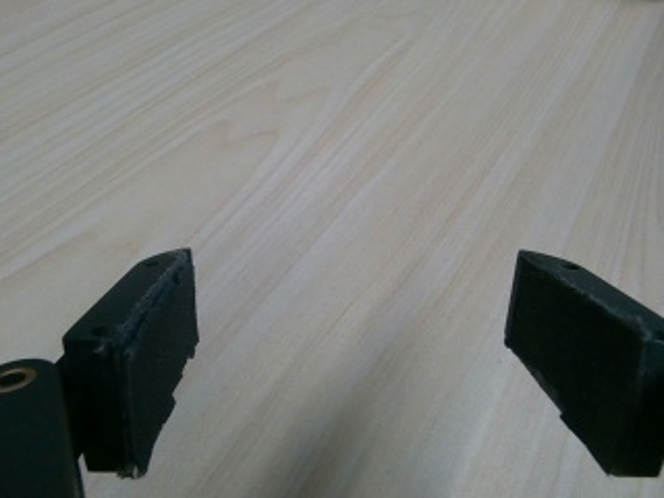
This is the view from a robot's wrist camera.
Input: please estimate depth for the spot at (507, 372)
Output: The depth is 0.154 m.
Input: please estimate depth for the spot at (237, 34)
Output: The depth is 0.242 m.
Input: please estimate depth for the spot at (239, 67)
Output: The depth is 0.227 m.
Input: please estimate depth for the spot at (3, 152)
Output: The depth is 0.178 m.
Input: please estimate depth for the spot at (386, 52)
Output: The depth is 0.250 m.
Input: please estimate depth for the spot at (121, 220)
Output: The depth is 0.168 m.
